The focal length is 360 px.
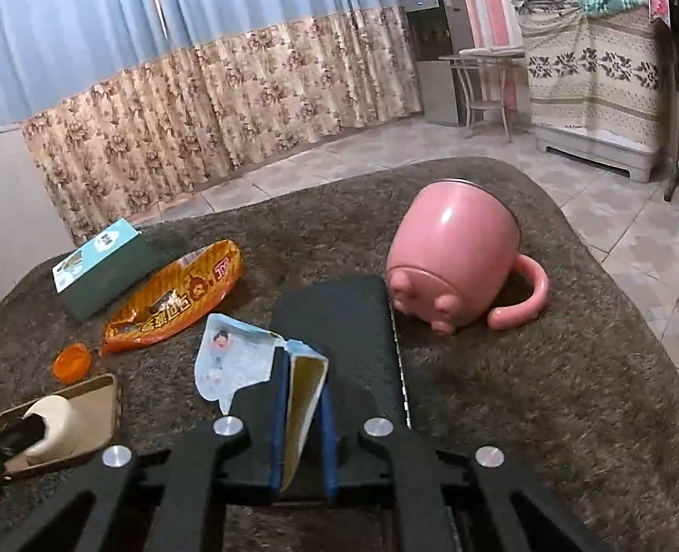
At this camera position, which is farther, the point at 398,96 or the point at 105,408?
the point at 398,96

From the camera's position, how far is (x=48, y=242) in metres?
1.37

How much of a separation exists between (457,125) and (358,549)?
2698 mm

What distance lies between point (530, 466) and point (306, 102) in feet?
8.54

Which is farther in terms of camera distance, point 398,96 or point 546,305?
point 398,96

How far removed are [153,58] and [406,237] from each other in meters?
2.28

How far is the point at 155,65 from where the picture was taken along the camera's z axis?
1732 millimetres

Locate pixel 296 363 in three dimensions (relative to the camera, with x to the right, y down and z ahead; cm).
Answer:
(-1.2, 2.5, 10.0)

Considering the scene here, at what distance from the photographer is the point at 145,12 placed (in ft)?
5.02

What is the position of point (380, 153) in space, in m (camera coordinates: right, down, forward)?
(0.263, -0.750, 2.152)

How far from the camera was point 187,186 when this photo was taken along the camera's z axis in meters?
2.19

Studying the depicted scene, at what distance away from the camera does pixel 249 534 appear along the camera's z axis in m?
0.13

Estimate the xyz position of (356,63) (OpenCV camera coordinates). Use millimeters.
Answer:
(159, -1555, 2360)

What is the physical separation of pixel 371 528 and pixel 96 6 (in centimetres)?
253.4

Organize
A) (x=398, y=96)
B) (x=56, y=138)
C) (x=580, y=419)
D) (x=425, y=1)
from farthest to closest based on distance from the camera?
(x=398, y=96) > (x=425, y=1) > (x=56, y=138) > (x=580, y=419)

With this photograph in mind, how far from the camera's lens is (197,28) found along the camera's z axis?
68.79 inches

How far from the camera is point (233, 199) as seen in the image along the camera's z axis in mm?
2007

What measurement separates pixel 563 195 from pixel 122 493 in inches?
66.02

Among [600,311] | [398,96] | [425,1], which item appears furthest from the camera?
[398,96]

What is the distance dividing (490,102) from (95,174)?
2690 millimetres

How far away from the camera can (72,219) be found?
1.85 metres

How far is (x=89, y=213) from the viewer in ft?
6.28

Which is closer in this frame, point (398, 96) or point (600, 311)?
point (600, 311)
